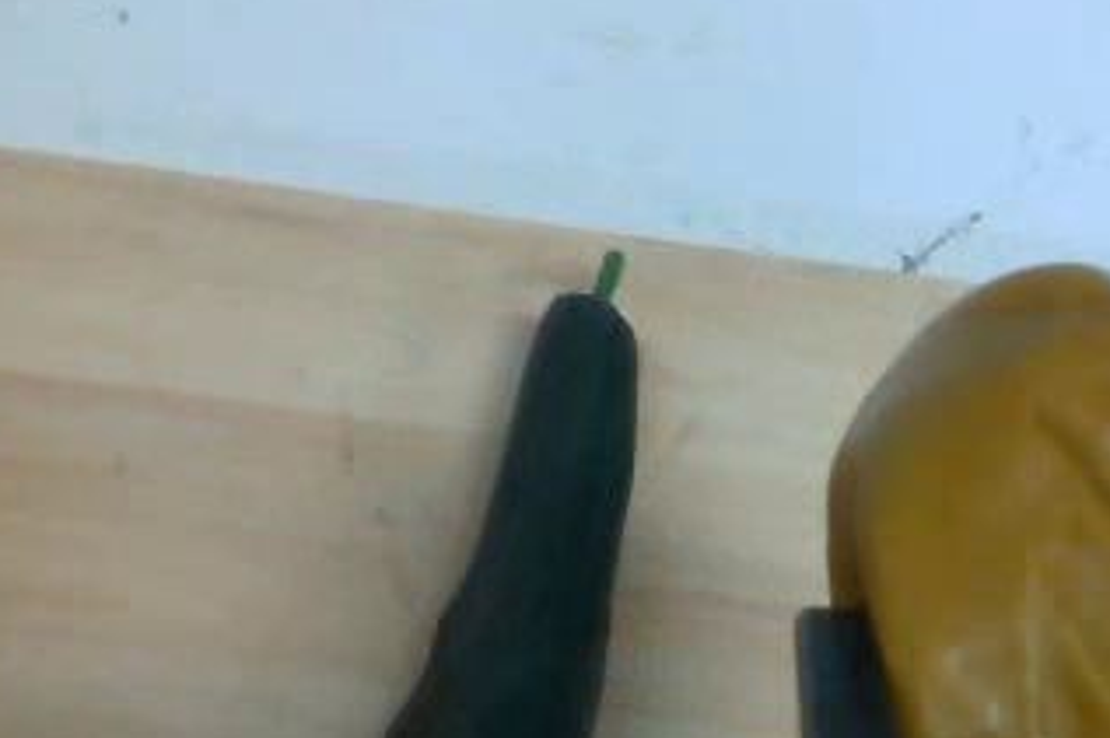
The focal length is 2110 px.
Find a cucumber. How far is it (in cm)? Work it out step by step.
Location: (502, 655)
Edges: (442, 611), (604, 665)
Apparent size = √((604 − 442)² + (665 − 611)²) = 171 px
Physical size ≈ 2.8 cm
Distance = focal length × physical size / apparent size = 2110 × 2.8 / 171 = 34.5 cm
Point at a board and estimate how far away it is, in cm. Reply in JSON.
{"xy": [82, 547], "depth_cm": 37.5}
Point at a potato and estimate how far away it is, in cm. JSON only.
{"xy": [1097, 620], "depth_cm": 17.6}
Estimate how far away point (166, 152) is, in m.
0.423
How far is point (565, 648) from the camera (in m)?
0.346
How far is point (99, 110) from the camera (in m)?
0.425
